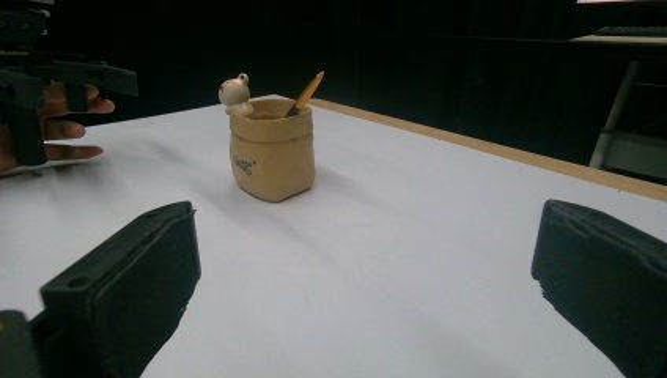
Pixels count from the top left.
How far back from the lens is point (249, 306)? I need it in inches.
8.0 inches
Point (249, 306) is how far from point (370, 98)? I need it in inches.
62.7 inches
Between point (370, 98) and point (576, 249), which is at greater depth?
point (370, 98)
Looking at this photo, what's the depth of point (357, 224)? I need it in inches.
11.0 inches
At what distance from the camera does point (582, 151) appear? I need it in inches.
59.9 inches
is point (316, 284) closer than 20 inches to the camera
yes
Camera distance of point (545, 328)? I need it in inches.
7.4 inches
